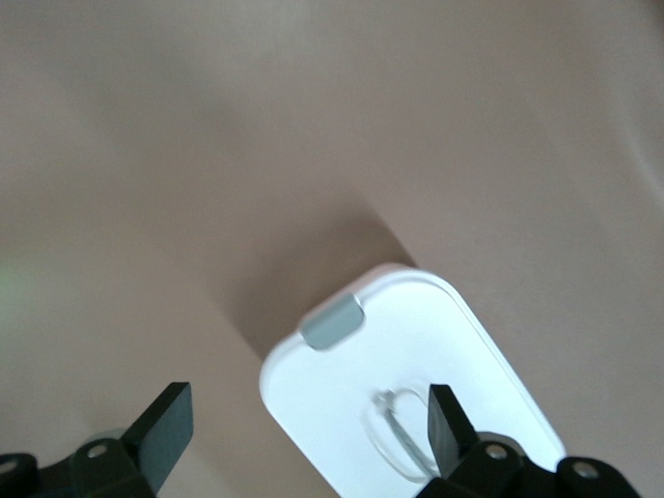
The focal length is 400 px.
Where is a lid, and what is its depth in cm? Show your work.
Pixel: (344, 383)
Opposite edges: (320, 471), (495, 346)
Apparent size = sqrt((495 - 320)^2 + (471 - 346)^2) = 215 px
Real size: about 23.6 cm
Depth = focal length * real size / apparent size = 400 * 23.6 / 215 = 43.9 cm
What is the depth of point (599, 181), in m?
0.52
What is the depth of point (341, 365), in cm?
41.3
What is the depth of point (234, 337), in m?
0.57
